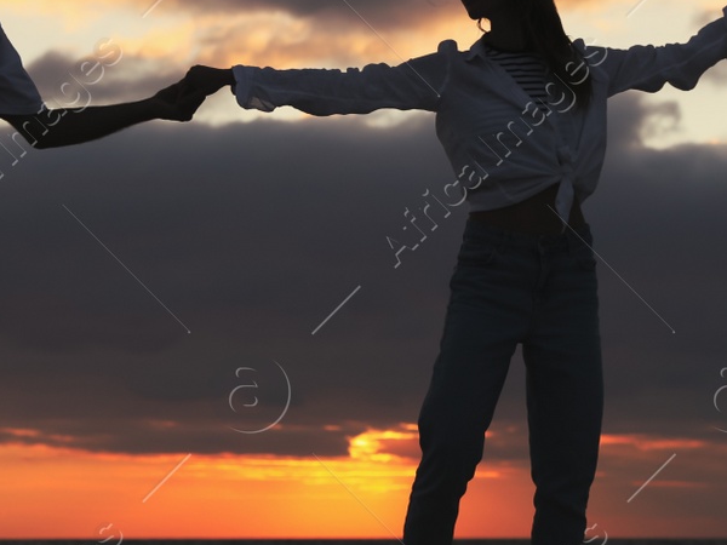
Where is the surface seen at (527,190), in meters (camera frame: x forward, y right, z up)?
(4.45, 0.56, 0.28)

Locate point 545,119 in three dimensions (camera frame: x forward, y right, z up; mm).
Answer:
(4490, 627, 526)

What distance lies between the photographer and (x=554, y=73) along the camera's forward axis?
182 inches

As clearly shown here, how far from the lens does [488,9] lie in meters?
4.67

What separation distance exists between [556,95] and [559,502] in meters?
1.41

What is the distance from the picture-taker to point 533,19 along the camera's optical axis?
4650 mm

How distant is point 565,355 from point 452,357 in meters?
0.40

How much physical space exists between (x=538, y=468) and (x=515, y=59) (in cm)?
144

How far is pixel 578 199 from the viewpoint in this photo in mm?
4581

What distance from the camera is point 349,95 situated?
4540 mm

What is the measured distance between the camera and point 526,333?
4497 millimetres

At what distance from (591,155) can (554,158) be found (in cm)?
19

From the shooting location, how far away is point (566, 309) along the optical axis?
4.52 meters

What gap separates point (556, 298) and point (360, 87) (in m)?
0.99

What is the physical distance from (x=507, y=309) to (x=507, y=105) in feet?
2.30

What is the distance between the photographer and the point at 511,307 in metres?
4.44

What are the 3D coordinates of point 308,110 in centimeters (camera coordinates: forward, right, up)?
(452, -18, 55)

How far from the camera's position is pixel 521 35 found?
470 centimetres
